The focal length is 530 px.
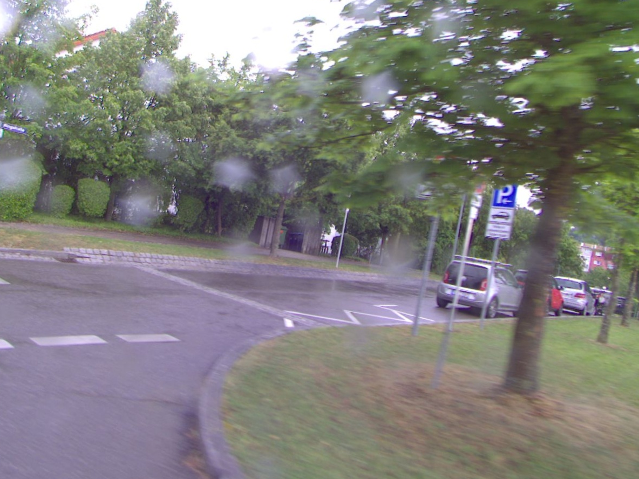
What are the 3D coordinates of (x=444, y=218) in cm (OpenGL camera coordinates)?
(200, 34, -889)

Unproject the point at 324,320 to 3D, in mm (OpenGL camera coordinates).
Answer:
(70, -1462, -10195)

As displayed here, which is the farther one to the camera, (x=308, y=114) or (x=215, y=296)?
(x=215, y=296)

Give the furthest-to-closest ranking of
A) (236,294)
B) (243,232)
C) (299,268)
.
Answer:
(243,232)
(299,268)
(236,294)

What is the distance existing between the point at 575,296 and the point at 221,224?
16.3m

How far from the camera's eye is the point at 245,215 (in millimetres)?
26115

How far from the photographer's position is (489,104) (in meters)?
3.78

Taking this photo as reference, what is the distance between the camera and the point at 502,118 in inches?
149

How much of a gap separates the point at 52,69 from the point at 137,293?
13583 millimetres

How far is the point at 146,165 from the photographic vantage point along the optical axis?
786 inches

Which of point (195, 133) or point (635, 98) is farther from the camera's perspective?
point (195, 133)

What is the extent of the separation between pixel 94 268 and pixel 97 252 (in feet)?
5.56

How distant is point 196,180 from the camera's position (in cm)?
2206

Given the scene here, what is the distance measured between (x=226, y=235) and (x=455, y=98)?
23480 mm

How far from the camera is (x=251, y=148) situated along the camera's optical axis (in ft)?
52.5

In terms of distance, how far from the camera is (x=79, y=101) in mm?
19199

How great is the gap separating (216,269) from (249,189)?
9.52 feet

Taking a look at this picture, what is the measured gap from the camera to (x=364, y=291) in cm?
1704

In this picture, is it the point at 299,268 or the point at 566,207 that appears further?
the point at 299,268

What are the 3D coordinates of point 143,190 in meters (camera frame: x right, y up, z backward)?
(-7.10, 1.90, -20.81)

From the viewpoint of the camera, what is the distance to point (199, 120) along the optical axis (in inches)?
855

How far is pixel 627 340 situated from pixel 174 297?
1272 cm

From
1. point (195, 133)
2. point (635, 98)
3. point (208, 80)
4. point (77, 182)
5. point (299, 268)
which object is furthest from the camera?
point (77, 182)
